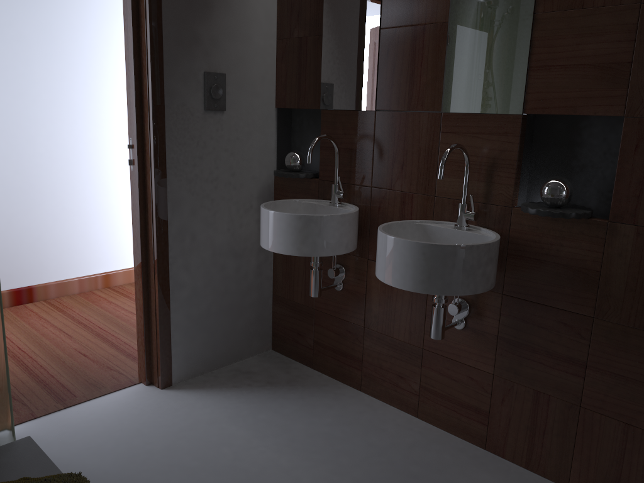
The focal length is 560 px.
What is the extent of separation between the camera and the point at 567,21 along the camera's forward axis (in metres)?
1.74

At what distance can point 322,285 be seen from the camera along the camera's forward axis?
105 inches

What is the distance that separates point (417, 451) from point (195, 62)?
5.99ft

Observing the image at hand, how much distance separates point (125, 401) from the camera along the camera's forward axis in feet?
7.97

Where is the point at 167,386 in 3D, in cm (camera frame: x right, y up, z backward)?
(-71, -67, -257)

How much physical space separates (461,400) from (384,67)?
1.36 m

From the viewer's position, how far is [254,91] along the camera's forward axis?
262 centimetres

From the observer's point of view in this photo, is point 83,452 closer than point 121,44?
Yes

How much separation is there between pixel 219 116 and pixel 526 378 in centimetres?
167

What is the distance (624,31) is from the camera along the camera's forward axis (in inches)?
64.5

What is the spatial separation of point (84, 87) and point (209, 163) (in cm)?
163

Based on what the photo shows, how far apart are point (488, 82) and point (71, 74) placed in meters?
2.73

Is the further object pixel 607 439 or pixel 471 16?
pixel 471 16

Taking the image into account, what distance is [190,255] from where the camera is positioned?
8.30ft

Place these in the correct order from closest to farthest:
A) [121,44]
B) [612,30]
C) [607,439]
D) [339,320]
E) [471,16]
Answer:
1. [612,30]
2. [607,439]
3. [471,16]
4. [339,320]
5. [121,44]

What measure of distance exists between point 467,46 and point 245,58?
3.44 feet

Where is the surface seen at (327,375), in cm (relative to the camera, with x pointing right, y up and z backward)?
(3, -65, -273)

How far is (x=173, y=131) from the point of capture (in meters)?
2.36

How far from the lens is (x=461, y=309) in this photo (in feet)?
6.92

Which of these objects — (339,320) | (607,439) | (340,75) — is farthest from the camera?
(339,320)

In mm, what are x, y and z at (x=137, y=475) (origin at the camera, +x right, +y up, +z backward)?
(-643, -816, -1943)

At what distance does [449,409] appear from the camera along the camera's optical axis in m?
2.25

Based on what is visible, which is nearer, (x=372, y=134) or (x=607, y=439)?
(x=607, y=439)
